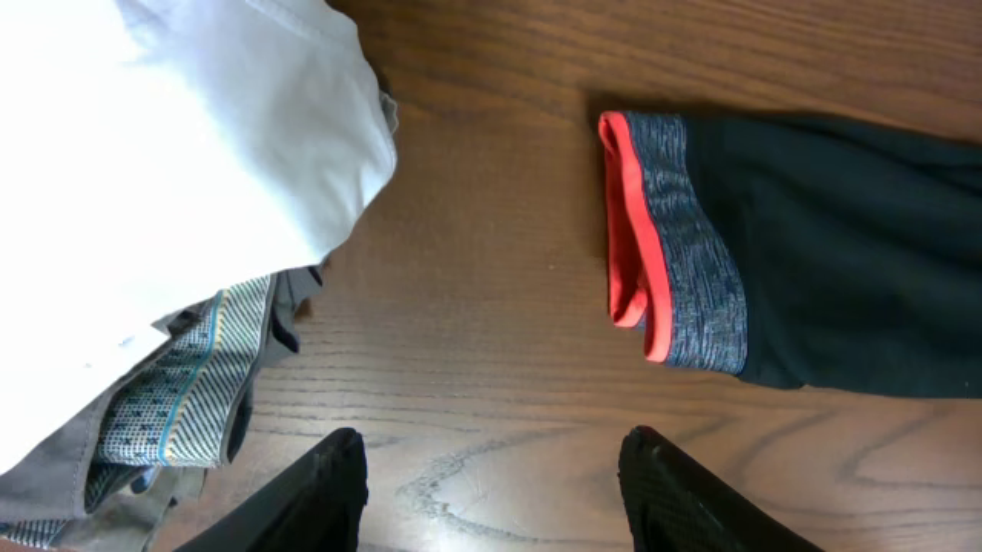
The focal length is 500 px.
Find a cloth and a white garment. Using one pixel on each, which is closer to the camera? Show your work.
Cloth: pixel (826, 204), depth ≈ 33.5 cm
White garment: pixel (200, 161), depth ≈ 16.0 cm
Depths: 16.0 < 33.5
Answer: white garment
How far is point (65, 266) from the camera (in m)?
0.165
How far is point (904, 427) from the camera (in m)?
0.372
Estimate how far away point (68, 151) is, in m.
0.151
